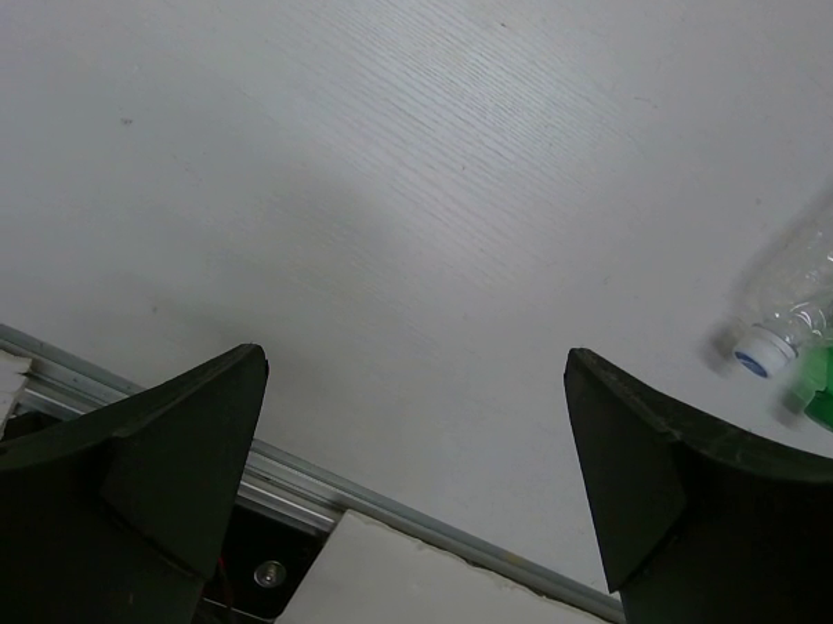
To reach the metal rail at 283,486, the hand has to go left.
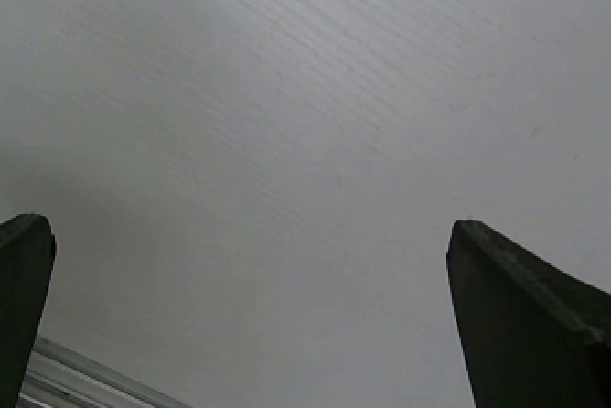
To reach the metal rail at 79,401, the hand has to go left.
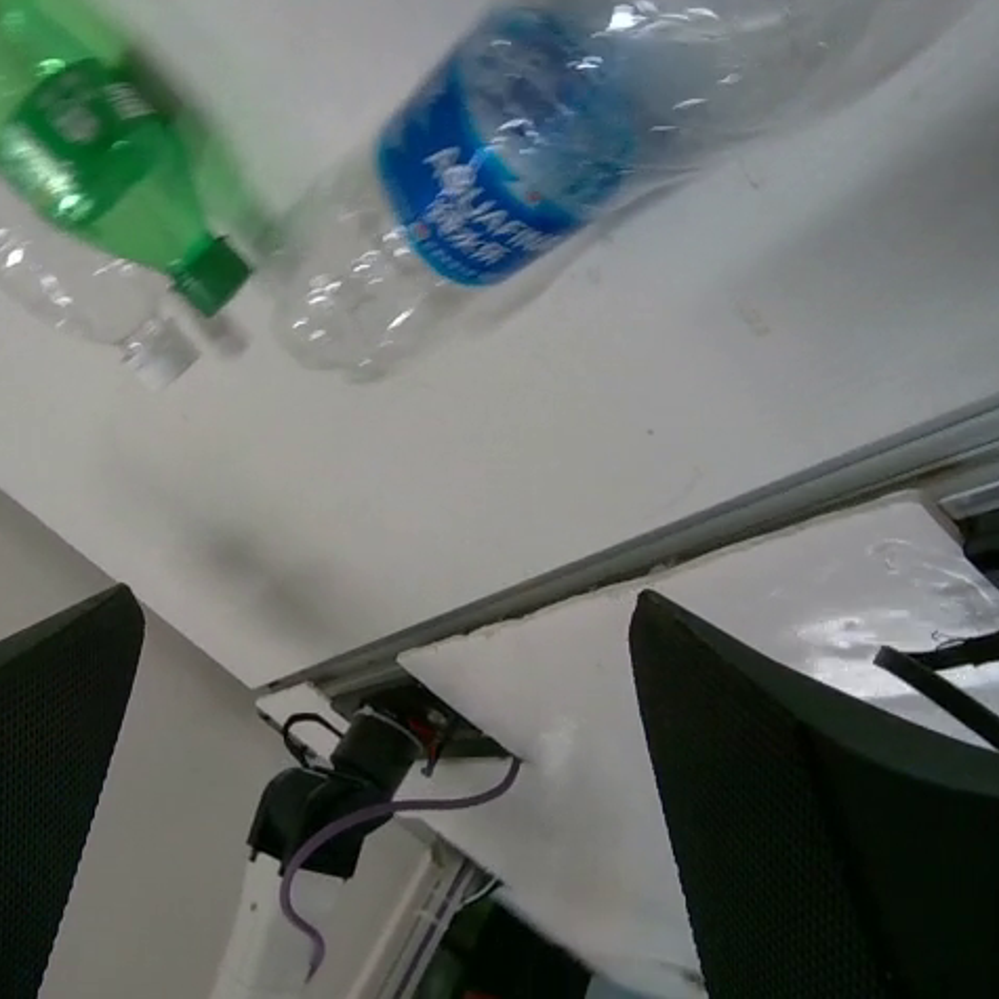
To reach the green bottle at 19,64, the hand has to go left.
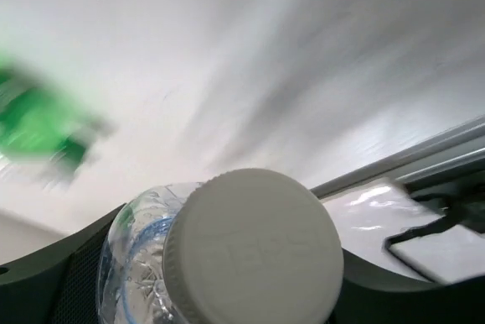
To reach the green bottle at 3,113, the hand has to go left.
